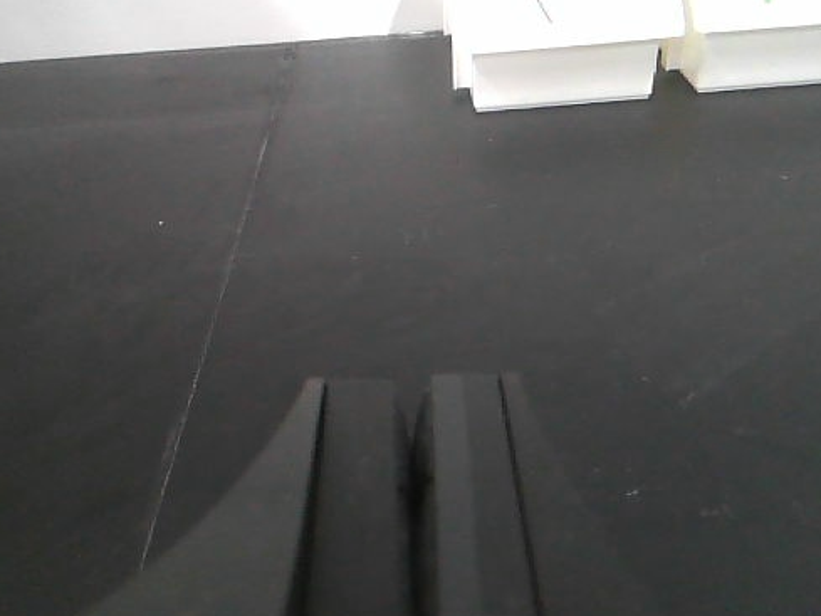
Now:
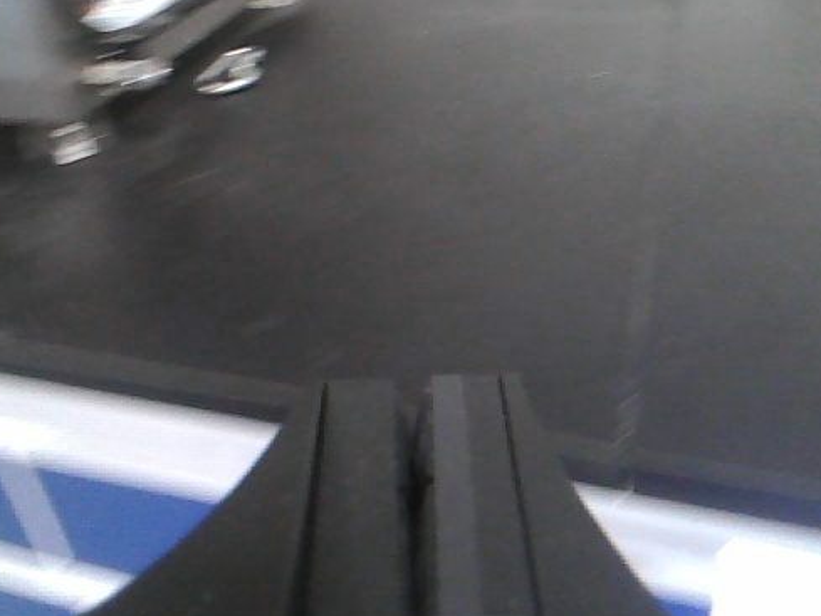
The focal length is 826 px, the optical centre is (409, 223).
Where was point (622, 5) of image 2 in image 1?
[215, 103]
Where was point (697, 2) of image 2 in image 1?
[303, 91]
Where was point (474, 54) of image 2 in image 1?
[2, 204]
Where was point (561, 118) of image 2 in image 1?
[92, 311]
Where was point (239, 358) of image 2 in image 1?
out of view
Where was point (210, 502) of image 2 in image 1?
out of view
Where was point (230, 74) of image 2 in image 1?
out of view
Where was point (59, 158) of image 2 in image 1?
out of view
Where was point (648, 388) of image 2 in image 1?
out of view
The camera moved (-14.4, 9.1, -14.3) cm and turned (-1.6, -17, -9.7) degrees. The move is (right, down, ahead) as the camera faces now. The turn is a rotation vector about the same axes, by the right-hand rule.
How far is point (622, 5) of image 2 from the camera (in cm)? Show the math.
In image 1: (215, 103)
Lens distortion: small
With the camera's turn undone = (215, 103) rotated by (1.6, 17, 9.7) degrees = (487, 72)
Parallax in x = 487 − 622 = -135 px
Pixels from centre = 487 − 409 = 78 px
Depth = (focal length × move right − pixels from centre × move ahead) / parallax = (826 × (-14.4) − 78 × (-14.3)) / (-135) = (-11894.4 − (-1115.4)) / (-135) = -10779 / (-135) = 79.8 cm
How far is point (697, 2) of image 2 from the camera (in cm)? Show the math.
In image 1: (303, 91)
Lens distortion: small
With the camera's turn undone = (303, 91) rotated by (1.6, 17, 9.7) degrees = (575, 70)
Parallax in x = 575 − 697 = -122 px
Pixels from centre = 575 − 409 = 166 px
Depth = (focal length × move right − pixels from centre × move ahead) / parallax = (826 × (-14.4) − 166 × (-14.3)) / (-122) = (-11894.4 − (-2373.8)) / (-122) = -9520.6 / (-122) = 78.0 cm
